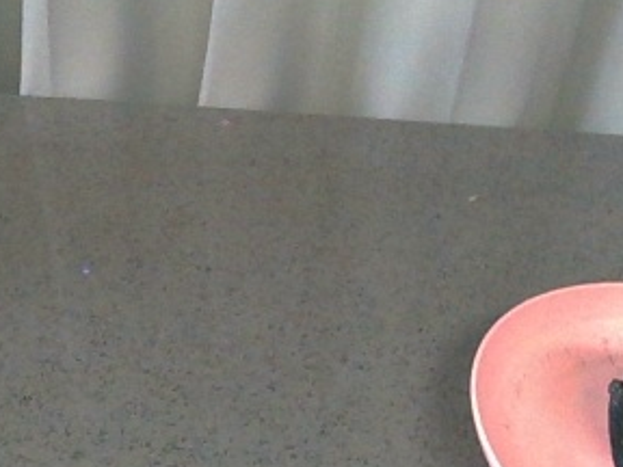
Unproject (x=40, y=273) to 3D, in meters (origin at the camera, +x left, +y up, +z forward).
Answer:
(0.166, -0.025, 0.513)

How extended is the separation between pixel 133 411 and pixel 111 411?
0.011 metres

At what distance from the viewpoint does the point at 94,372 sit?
445mm

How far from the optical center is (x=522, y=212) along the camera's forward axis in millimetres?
624

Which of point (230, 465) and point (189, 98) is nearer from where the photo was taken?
point (230, 465)

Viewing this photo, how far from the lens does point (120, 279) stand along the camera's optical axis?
0.515 metres

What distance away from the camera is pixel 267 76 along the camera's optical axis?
2.376 feet

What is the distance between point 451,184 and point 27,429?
0.363 metres

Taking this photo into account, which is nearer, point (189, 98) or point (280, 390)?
point (280, 390)

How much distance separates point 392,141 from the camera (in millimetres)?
704

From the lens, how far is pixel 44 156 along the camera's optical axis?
2.092 feet

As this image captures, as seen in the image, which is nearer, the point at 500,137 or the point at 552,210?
the point at 552,210

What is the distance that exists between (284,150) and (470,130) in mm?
161

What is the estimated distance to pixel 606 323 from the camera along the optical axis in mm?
504

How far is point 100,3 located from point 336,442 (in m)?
0.425

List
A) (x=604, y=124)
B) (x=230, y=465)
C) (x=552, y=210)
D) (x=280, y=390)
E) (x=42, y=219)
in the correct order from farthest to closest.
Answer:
(x=604, y=124), (x=552, y=210), (x=42, y=219), (x=280, y=390), (x=230, y=465)

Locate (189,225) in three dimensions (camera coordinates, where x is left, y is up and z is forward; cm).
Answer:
(8.2, 0.5, 57.3)

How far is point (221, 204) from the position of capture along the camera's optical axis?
1.960 ft

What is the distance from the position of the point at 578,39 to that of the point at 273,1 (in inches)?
9.68

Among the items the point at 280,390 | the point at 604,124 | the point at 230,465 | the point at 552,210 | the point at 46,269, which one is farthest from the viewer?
the point at 604,124

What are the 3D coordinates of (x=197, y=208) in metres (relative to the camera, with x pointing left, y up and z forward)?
(0.079, 0.017, 0.592)

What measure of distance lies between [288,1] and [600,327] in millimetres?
347

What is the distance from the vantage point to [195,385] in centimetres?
44.6
